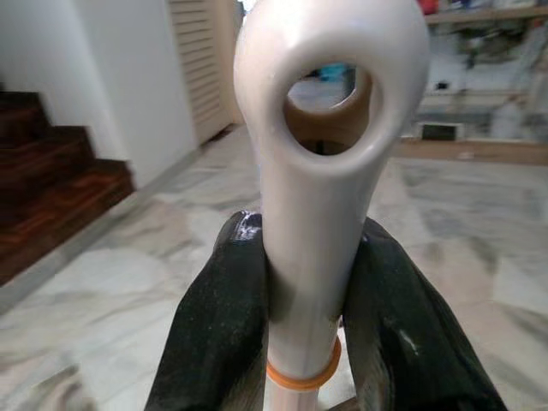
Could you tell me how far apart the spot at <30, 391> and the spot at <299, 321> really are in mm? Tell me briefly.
Somewhere around 1221 mm.
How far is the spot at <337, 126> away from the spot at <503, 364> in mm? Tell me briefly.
1109 mm
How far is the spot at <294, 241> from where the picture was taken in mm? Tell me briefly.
Close to 68 mm.
